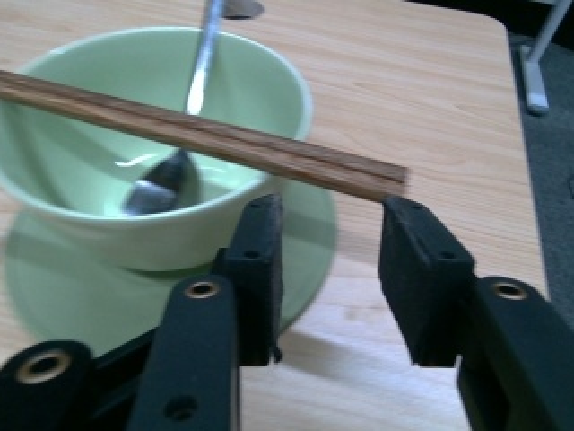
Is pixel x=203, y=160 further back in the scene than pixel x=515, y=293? yes
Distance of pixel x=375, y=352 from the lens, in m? 0.16
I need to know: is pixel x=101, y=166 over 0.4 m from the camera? no
